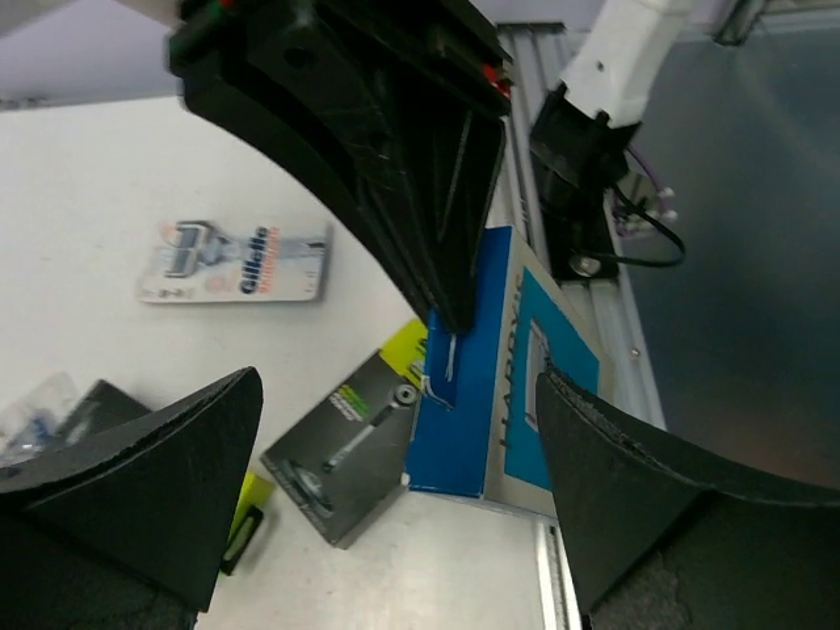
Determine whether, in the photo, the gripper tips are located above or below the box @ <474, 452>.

Above

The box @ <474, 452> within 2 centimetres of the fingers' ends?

No

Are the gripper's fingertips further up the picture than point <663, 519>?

Yes

